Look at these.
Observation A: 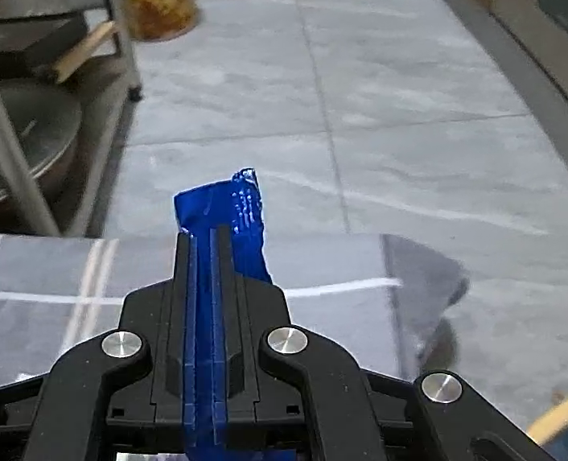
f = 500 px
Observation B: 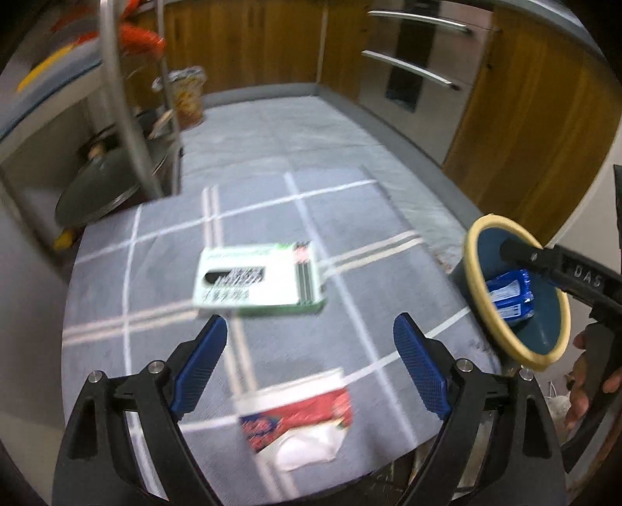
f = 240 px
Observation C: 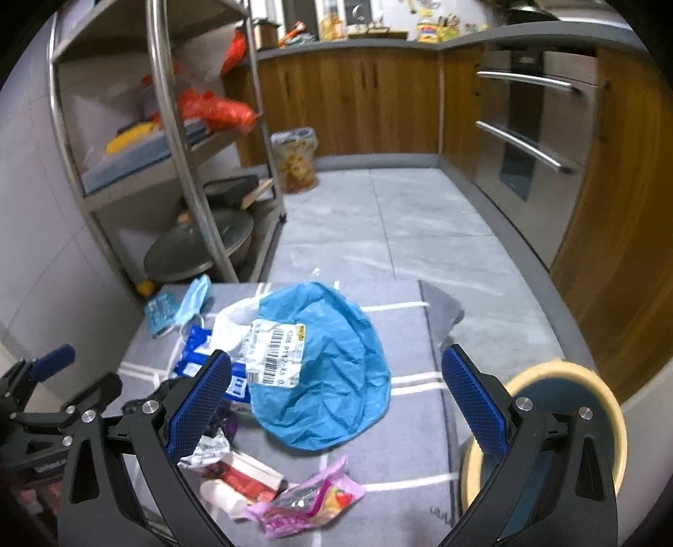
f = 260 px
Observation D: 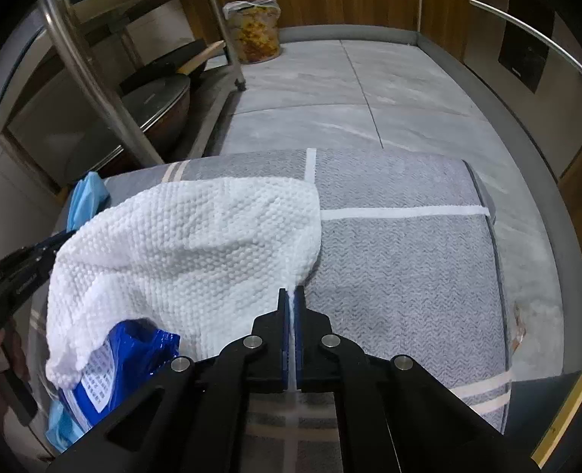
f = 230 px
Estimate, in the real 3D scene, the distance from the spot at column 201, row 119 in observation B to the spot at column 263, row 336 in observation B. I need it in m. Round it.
1.21 m
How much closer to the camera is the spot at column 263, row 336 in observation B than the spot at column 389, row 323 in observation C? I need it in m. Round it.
0.14 m
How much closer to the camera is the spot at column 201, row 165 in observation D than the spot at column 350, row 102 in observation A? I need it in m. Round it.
0.80 m
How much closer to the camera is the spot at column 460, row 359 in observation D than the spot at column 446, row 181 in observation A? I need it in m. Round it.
0.73 m
